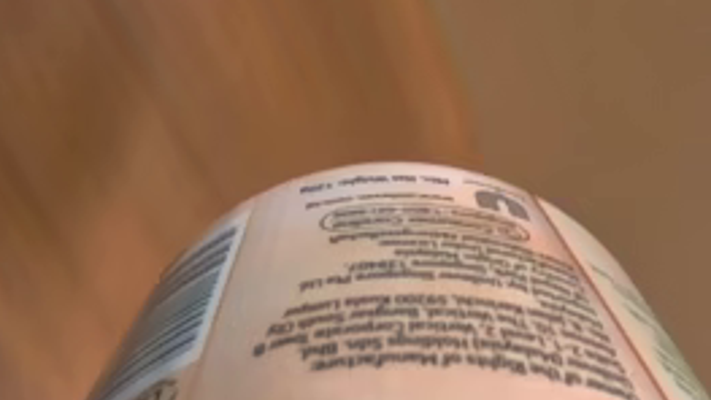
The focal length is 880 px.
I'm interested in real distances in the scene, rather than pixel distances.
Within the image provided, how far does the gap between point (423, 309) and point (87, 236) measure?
0.420m

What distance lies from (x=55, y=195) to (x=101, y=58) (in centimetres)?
8.0

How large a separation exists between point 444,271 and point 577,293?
0.016 metres

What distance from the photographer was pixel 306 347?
79mm

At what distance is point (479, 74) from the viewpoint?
2.204 feet

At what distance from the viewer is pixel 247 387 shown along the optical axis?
76 mm

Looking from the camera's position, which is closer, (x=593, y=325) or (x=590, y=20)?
(x=593, y=325)

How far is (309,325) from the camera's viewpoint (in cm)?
8.2

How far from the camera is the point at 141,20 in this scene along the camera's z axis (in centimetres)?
50.8

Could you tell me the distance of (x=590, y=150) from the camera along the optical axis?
25.01 inches

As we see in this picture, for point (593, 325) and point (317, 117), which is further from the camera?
point (317, 117)

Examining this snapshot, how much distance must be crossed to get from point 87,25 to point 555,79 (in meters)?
0.318

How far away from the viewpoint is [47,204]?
0.464m

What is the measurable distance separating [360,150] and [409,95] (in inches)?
2.56

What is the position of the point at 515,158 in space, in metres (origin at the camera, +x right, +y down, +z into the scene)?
(0.127, -0.033, 0.689)

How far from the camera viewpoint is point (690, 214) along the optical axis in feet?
1.984

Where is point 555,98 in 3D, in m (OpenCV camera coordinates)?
(0.146, -0.073, 0.634)

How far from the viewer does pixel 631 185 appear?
62.6cm

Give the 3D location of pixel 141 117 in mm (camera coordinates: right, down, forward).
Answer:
(-118, -45, 505)

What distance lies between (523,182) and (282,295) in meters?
0.624
